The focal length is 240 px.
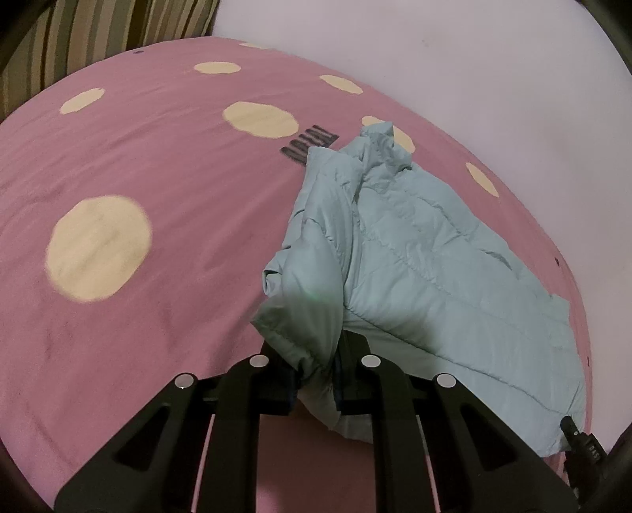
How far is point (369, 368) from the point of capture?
0.228ft

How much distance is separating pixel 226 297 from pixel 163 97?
1.105 feet

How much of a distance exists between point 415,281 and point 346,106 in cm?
38.4

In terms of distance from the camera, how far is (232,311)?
14.5cm

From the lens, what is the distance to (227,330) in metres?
0.137

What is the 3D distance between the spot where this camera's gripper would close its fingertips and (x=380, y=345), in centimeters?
4.2

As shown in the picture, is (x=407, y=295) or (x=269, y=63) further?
(x=269, y=63)

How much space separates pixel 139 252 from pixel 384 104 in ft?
1.894

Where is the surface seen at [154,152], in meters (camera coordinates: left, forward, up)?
(0.165, 0.193, 0.109)

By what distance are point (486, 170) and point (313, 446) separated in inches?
28.02

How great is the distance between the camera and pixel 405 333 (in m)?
0.139

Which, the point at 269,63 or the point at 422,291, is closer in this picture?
the point at 422,291

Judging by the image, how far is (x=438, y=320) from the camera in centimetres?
15.1

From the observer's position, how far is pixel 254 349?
137 mm

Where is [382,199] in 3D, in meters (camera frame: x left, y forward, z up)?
(-0.054, 0.189, 0.049)

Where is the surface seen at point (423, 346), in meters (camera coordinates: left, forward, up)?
(-0.069, 0.139, -0.056)

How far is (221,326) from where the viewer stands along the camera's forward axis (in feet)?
0.448

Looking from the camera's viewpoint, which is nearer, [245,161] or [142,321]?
[142,321]

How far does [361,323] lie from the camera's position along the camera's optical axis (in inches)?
5.43

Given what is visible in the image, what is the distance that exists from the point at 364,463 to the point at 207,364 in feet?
0.384

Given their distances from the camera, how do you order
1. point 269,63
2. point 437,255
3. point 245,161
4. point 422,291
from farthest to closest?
point 269,63, point 245,161, point 437,255, point 422,291

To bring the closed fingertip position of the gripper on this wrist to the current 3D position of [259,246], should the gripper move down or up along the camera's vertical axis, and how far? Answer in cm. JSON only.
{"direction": "up", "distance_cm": 4.4}

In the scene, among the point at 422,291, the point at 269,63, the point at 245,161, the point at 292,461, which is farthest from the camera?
the point at 269,63

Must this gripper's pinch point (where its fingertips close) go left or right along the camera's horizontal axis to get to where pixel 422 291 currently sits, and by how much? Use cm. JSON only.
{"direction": "right", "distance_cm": 7.5}

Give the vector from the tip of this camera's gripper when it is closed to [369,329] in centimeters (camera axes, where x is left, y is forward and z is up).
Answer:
(-3.2, 0.7, -0.7)

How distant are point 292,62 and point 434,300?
660 mm

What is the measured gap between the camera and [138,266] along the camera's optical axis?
13.4 centimetres
